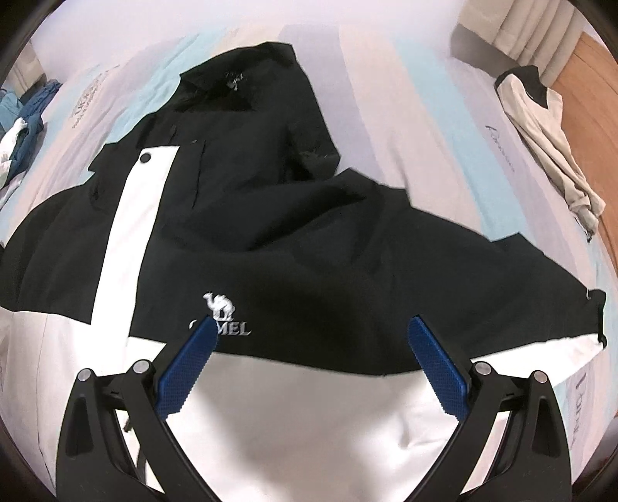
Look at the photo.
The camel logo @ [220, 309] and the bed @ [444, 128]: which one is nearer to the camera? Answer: camel logo
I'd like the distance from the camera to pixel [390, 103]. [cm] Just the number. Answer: 32.9
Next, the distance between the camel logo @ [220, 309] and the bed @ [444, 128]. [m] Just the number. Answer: 0.421
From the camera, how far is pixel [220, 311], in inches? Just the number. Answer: 6.0
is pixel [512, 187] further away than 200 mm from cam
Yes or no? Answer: Yes
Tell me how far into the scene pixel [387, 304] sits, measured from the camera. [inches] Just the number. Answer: 6.7
